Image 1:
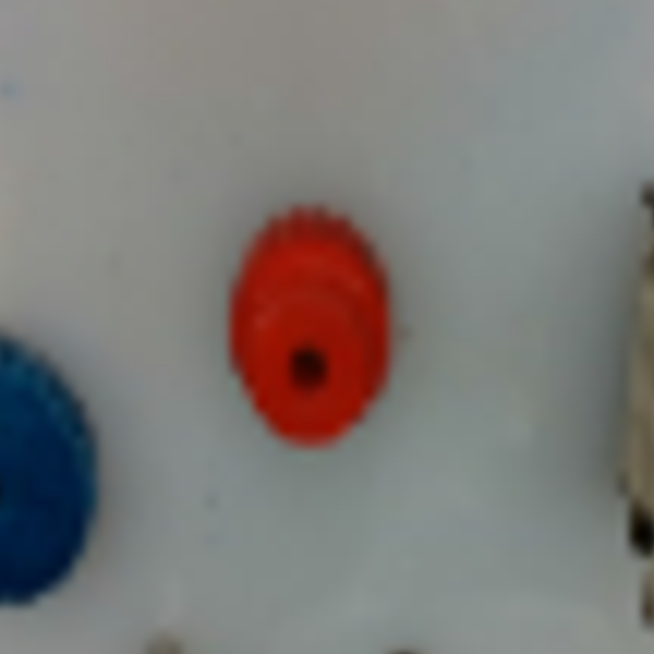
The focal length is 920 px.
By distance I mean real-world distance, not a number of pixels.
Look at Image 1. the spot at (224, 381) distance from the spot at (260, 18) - 138 mm
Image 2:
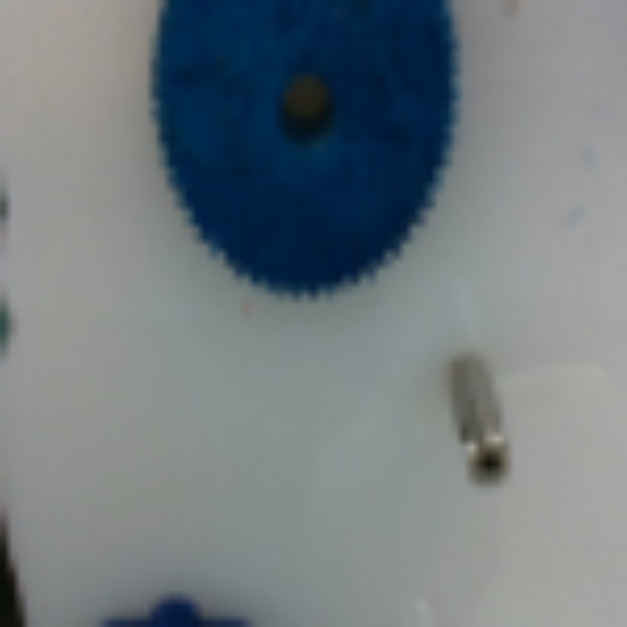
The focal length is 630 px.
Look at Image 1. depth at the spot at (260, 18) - 314 mm
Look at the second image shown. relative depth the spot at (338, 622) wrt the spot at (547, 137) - 103 mm
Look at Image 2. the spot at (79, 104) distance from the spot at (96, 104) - 9 mm
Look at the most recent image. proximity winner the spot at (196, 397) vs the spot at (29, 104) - the spot at (29, 104)
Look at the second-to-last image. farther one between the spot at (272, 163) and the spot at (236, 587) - the spot at (236, 587)
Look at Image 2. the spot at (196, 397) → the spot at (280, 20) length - 209 mm
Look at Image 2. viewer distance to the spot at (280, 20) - 286 mm
